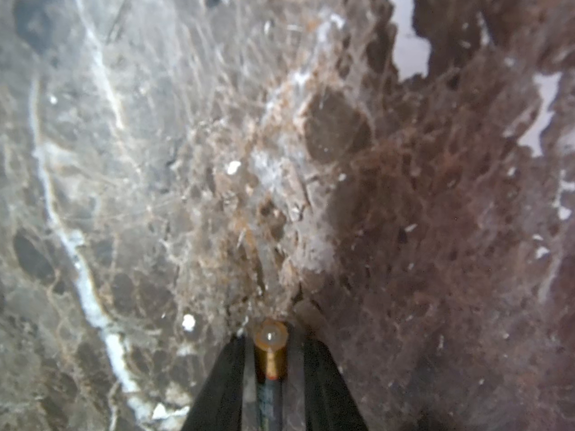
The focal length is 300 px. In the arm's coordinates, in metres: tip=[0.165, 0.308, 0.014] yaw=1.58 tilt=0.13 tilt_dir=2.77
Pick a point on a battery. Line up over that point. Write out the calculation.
Battery: at (271, 337)
Spot straight below the gripper: (268, 360)
Offset right in the picture ≈ 0.001 m
Offset up in the picture ≈ 0.009 m
Picture right, in the arm's axes = (cos(yaw), sin(yaw)) = (cos(1.58), sin(1.58)) = (-0.009, 1.000)
Picture up, in the arm's axes = (-sin(yaw), cos(yaw)) = (-1.000, -0.009)
Move = offset right * picture right + offset up * picture up = 0.001 * (-0.009, 1.000) + 0.009 * (-1.000, -0.009) = (-0.009, 0.001) m
Target = tip + move = (0.165, 0.308) + (-0.009, 0.001) = (0.156, 0.309) m
Length of the move = sqrt((-0.009)^2 + 0.001^2) = 0.009 m
Lined up to begin with (within 0.02 m)? 0.009 < 0.02, so yes
